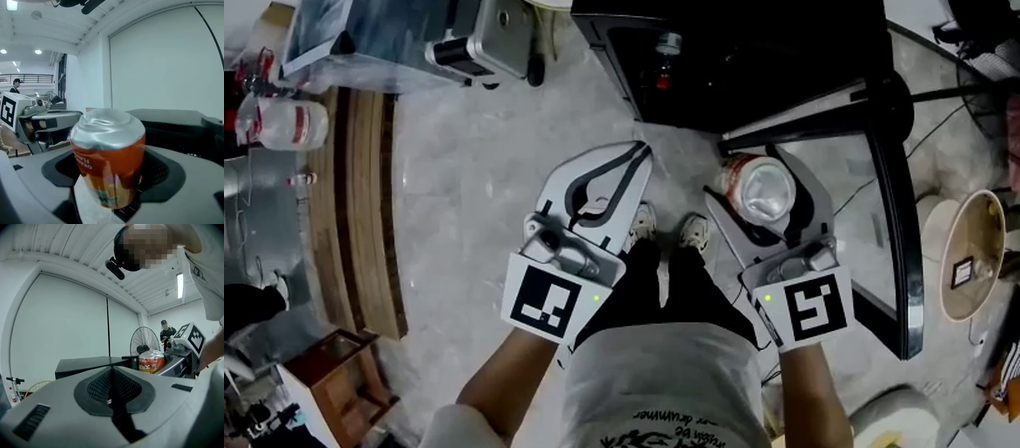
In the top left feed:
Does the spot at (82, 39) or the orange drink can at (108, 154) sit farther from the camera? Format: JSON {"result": "spot at (82, 39)"}
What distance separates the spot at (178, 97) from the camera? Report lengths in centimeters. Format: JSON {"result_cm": 77.9}
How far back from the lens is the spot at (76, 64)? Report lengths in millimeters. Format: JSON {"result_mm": 2011}
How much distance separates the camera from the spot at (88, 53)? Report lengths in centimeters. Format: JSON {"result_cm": 153.3}
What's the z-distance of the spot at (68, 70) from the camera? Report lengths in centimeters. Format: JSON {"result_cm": 248.9}
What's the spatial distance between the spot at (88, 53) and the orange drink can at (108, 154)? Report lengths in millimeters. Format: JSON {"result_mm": 2135}
